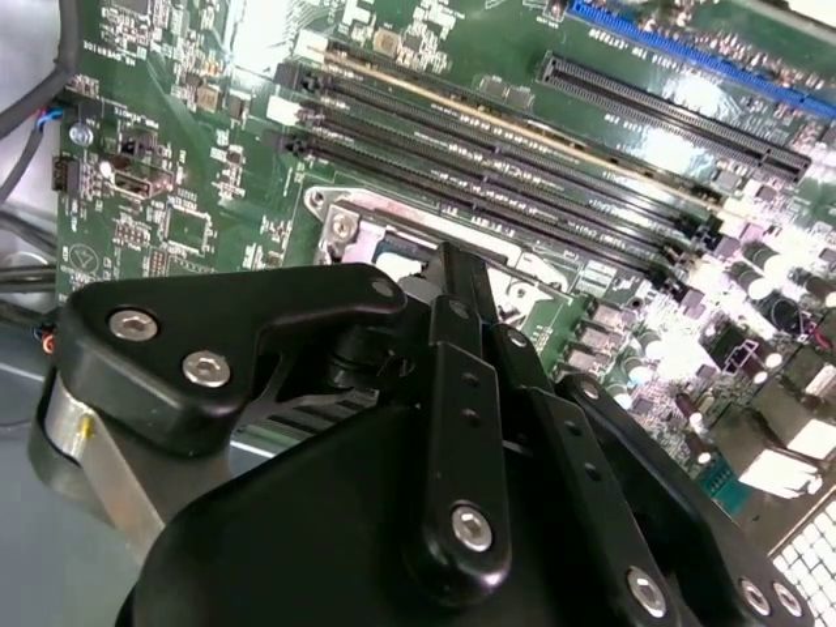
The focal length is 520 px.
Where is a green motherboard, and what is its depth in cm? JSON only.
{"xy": [614, 146], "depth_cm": 17.2}
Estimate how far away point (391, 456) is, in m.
0.077
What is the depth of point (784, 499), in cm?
20.1
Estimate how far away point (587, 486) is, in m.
0.078
